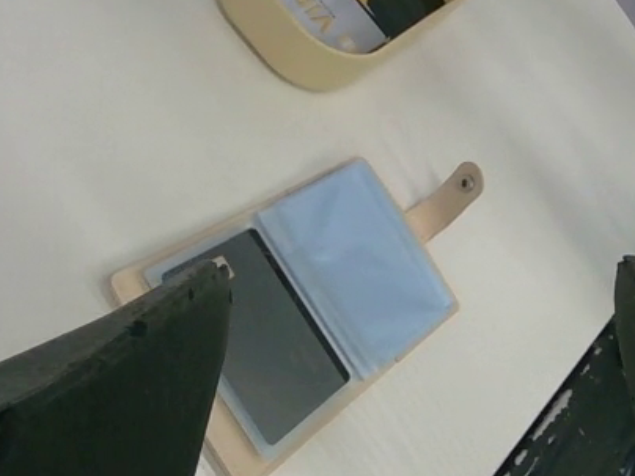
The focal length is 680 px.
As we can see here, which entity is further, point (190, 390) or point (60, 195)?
point (60, 195)

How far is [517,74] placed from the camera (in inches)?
19.47

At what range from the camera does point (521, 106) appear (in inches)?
19.00

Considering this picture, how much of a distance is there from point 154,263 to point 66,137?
6.7 centimetres

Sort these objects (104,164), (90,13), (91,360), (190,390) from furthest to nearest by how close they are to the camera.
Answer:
(90,13) > (104,164) > (190,390) > (91,360)

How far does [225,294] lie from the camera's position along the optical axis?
0.493 feet

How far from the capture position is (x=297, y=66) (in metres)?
0.366

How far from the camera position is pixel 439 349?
14.42 inches

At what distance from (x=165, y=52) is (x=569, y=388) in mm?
297

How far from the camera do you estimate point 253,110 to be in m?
0.365

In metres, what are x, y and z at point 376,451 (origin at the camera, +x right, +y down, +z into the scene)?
(0.029, 0.100, 0.326)

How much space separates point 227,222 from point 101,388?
23.8 cm

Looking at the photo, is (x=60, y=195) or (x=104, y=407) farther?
(x=60, y=195)

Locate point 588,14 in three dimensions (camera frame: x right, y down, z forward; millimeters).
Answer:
(250, -207, 586)

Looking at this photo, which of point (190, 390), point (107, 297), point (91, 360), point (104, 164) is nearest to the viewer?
point (91, 360)

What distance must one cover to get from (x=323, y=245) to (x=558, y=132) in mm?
249

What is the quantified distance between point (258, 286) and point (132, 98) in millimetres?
108

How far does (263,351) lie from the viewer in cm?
30.9

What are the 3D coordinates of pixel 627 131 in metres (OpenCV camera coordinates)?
(0.266, -0.091, 0.545)

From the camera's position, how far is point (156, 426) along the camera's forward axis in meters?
0.114

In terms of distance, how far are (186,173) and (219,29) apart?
0.302 feet

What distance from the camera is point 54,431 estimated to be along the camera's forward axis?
85mm

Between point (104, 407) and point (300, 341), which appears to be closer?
point (104, 407)
